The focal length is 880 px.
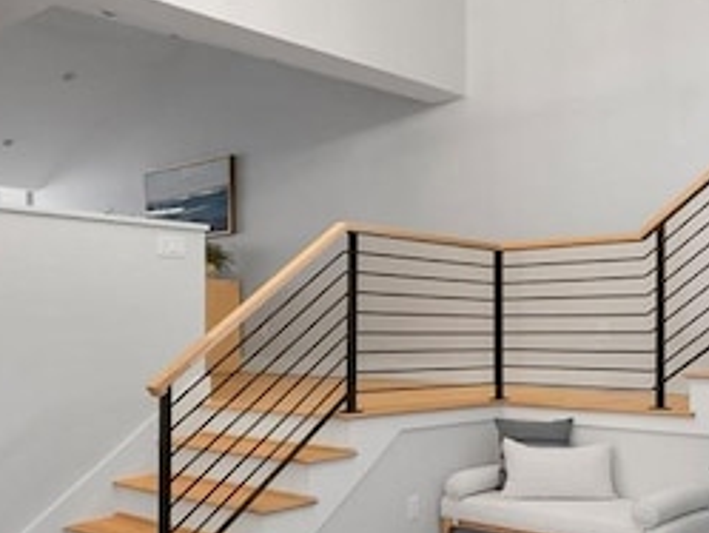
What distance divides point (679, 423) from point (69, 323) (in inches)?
122

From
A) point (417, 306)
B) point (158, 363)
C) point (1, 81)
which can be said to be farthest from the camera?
point (1, 81)

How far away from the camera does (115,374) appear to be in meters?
4.85

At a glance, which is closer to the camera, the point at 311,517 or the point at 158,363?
the point at 311,517

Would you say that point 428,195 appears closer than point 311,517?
No

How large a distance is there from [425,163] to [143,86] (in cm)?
359

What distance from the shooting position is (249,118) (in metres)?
8.25

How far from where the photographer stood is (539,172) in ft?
19.9

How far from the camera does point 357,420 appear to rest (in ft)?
14.1

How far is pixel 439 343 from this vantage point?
6.59 metres

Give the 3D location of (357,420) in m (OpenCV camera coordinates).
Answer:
(0.03, 0.76, 4.31)

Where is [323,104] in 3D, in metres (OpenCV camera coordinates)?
(-0.23, -1.36, 7.64)

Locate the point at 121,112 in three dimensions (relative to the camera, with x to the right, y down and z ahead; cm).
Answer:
(-231, -154, 937)

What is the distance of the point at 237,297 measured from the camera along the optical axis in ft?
25.0

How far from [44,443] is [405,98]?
3.80 meters

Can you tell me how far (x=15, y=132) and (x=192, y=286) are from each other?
216 inches

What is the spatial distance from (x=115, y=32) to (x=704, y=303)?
5.65m

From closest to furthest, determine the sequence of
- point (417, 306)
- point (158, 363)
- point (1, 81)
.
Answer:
1. point (158, 363)
2. point (417, 306)
3. point (1, 81)

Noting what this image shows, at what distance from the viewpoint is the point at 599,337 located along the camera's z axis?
5630 millimetres

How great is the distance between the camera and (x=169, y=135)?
29.4 feet

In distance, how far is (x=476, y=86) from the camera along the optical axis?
654 cm

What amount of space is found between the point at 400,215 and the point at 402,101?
897mm
